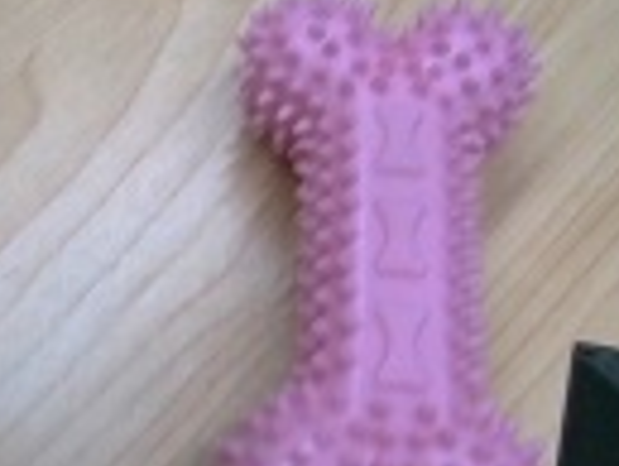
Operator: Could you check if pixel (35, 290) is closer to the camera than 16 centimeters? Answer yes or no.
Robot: no
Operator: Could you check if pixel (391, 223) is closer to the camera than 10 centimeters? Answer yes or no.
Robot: no
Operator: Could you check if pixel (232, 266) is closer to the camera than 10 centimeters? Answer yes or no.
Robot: no
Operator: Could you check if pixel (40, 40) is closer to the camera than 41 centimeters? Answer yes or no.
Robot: yes
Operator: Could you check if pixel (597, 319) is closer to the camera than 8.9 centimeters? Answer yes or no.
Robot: no
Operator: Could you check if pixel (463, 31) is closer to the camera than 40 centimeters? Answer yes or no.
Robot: yes
